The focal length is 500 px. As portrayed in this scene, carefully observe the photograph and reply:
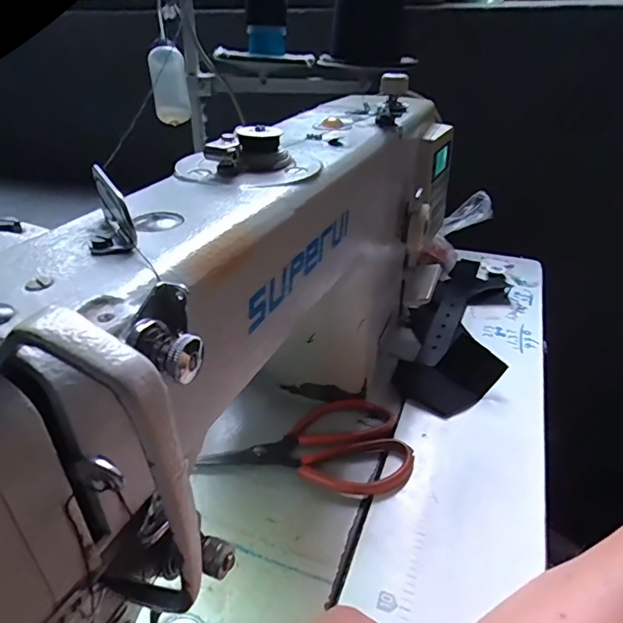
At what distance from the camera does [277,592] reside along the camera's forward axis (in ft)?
0.942

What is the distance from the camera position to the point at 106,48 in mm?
784

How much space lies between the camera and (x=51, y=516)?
0.126 metres

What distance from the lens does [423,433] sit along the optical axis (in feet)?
1.309

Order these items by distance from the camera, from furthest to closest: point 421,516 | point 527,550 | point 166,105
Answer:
point 166,105 → point 421,516 → point 527,550

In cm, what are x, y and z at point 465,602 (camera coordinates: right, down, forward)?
(8.7, 16.5, 28.0)

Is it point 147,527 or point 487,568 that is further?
point 487,568

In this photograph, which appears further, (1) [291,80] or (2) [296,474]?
(1) [291,80]

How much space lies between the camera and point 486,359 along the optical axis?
43.7 cm

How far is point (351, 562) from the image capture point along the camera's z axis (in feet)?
1.010

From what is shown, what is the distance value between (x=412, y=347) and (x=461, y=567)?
24.3 centimetres

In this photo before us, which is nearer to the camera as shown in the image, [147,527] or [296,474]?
[147,527]

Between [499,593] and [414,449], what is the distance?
12.1 cm

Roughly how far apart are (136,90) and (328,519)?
76.7cm

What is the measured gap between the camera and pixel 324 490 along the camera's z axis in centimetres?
34.9

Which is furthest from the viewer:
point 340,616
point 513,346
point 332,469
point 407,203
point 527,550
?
point 513,346

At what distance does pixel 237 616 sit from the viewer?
27.6 centimetres

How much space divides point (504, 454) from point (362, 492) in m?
0.115

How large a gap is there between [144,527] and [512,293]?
0.528 meters

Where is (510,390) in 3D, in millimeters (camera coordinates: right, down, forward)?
(175, 70, 435)

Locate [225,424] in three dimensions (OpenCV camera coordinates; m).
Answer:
(-0.069, 0.091, 0.400)

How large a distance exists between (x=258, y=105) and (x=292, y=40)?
12.2 centimetres

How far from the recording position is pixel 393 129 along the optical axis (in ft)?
1.204
